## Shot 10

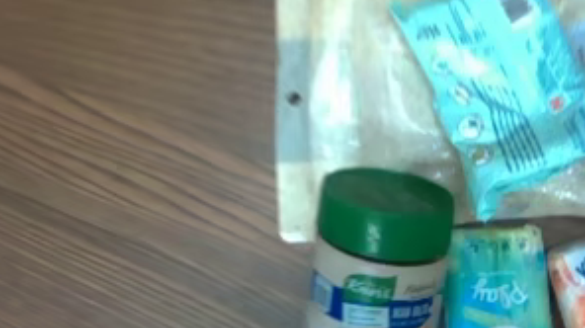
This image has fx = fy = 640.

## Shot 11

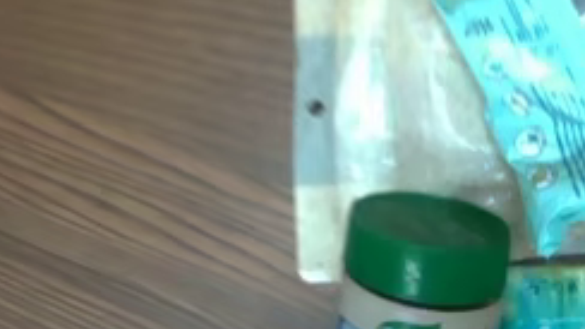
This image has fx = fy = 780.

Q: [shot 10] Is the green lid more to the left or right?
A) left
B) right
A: B
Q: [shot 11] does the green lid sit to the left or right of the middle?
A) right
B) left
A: A
